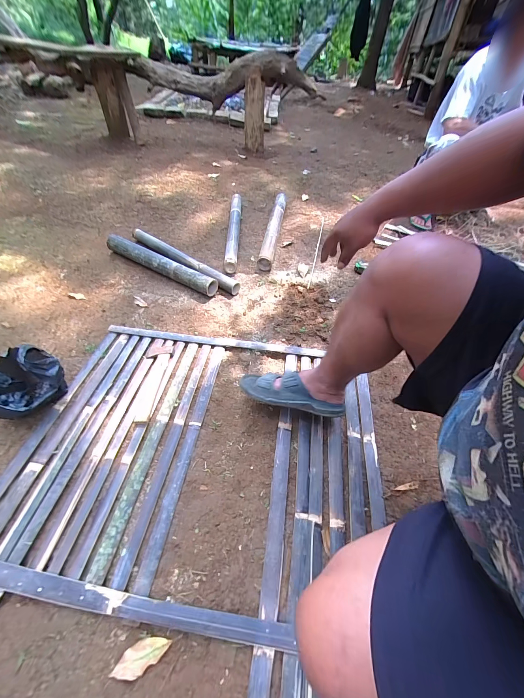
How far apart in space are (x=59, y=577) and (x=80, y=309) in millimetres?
829

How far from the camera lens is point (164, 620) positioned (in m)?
0.495

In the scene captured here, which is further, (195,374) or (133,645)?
(195,374)

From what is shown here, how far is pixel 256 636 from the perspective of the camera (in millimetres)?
490

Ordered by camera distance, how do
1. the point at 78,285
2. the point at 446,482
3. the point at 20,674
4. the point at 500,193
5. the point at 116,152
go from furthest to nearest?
the point at 116,152, the point at 78,285, the point at 20,674, the point at 500,193, the point at 446,482

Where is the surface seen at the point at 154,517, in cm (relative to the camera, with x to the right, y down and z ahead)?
(-24.1, 37.9, 61.7)

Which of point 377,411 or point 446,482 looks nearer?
point 446,482

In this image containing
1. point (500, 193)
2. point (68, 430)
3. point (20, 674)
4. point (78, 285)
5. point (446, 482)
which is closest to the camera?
point (446, 482)

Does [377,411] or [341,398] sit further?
[377,411]

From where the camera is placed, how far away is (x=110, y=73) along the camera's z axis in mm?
1965

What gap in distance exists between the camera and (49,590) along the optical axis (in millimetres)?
513

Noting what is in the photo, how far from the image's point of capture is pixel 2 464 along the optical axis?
2.186 feet

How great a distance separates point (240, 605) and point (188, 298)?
37.05 inches

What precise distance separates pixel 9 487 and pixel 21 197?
1.672 m

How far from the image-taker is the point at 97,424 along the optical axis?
72.7cm

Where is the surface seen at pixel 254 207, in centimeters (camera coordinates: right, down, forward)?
(-4.7, -85.6, 166.5)

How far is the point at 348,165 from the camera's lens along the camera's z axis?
2185mm

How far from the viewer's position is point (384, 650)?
26.9 centimetres

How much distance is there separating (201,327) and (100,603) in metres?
0.742

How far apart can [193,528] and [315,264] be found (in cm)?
113.4

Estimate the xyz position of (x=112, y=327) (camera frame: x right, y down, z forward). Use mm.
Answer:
(-524, -77, 965)

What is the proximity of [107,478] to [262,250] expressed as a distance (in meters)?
1.029

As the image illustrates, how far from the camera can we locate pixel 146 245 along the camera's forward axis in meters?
1.326
